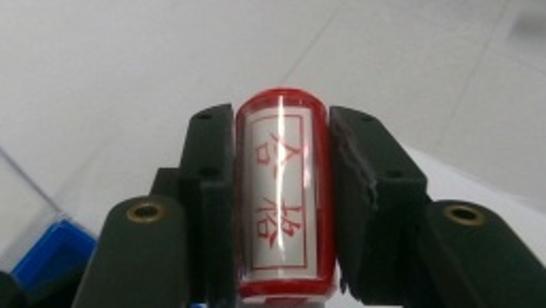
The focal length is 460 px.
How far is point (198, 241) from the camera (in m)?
0.088
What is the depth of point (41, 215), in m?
0.215
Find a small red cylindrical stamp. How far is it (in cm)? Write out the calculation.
Location: (283, 200)
Endpoints: (285, 90), (285, 306)
Size in the image = 306 − 90 = 216 px
True size ≈ 4.9 cm
Depth = focal length × true size ÷ size in the image = 460 × 4.9 ÷ 216 = 10.4 cm
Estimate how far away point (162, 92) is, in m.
0.255
